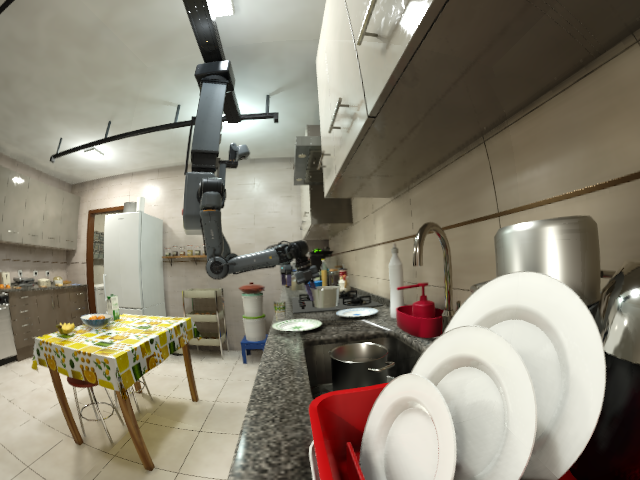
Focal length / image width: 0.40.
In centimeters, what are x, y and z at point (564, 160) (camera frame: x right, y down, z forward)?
(48.8, -15.9, 32.4)

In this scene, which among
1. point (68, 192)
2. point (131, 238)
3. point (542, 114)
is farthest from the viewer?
point (68, 192)

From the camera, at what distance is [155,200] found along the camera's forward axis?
3197mm

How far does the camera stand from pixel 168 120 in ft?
6.976

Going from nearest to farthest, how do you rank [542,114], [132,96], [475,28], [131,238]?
[475,28]
[542,114]
[132,96]
[131,238]

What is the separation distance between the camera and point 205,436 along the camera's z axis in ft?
4.058

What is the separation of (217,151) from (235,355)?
2671 millimetres

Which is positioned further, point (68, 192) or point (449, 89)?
point (68, 192)

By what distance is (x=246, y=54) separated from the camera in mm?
1469

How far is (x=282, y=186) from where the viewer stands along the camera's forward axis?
3435 millimetres

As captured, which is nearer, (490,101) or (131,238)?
(490,101)

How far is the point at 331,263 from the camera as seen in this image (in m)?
2.590

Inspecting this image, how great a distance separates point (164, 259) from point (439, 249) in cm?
349.1

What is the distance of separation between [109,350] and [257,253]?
0.938 metres

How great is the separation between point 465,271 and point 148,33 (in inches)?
85.82

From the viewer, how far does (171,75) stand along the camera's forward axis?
1.504 m

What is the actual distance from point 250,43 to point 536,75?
1.754 meters

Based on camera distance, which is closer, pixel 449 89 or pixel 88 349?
pixel 449 89

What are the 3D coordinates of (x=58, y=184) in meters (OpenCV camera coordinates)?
(-4.461, -0.947, 2.635)

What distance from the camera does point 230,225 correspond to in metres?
3.302

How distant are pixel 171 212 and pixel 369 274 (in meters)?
2.952

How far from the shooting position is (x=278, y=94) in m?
2.027

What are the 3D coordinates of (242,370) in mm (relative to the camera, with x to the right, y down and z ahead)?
(-854, 1438, 2474)
